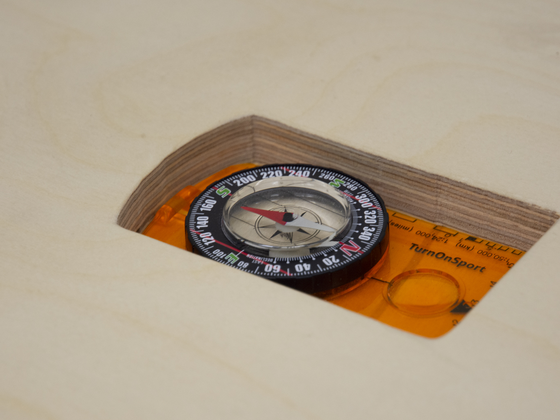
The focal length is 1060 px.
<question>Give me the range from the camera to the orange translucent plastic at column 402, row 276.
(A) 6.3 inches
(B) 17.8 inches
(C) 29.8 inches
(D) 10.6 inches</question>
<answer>(D) 10.6 inches</answer>
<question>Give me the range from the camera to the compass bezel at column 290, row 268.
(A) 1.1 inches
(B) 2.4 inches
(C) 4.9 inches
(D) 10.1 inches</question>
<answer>(D) 10.1 inches</answer>
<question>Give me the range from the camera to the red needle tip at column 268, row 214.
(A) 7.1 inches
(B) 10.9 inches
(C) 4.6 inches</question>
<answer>(B) 10.9 inches</answer>
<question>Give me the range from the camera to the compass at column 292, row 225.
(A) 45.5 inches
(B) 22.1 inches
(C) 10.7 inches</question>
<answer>(C) 10.7 inches</answer>
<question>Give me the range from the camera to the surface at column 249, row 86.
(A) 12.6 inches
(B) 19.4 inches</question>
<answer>(A) 12.6 inches</answer>
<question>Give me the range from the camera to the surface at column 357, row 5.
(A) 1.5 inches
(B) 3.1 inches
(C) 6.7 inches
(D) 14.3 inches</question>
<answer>(D) 14.3 inches</answer>
